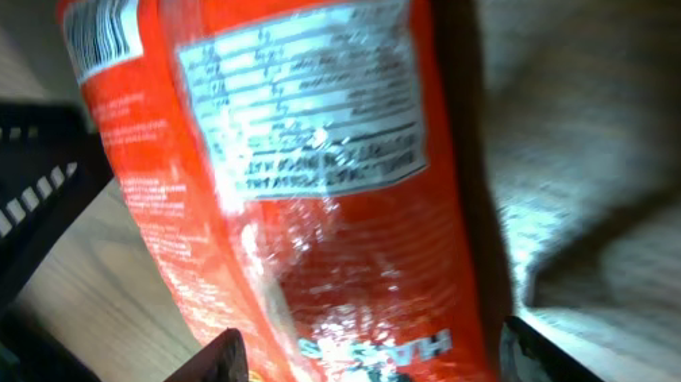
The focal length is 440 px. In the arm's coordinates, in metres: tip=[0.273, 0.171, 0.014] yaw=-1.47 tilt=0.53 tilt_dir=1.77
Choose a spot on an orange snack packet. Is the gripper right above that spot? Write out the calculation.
Orange snack packet: pixel (256, 69)
Where the gripper would land: (361, 361)
Gap right in the picture ≈ -0.018 m
Gap up in the picture ≈ 0.061 m
Picture right, in the arm's axes = (cos(yaw), sin(yaw)) = (cos(-1.47), sin(-1.47)) = (0.101, -0.995)
Picture up, in the arm's axes = (-sin(yaw), cos(yaw)) = (0.995, 0.101)
Move = gap right * picture right + gap up * picture up = -0.018 * (0.101, -0.995) + 0.061 * (0.995, 0.101) = (0.059, 0.024) m
New position = tip + move = (0.273, 0.171) + (0.059, 0.024) = (0.332, 0.195) m
Length of the move = sqrt(0.059^2 + 0.024^2) = 0.064 m
Lined up (within 0.02 m)? 0.064 >= 0.02, so no
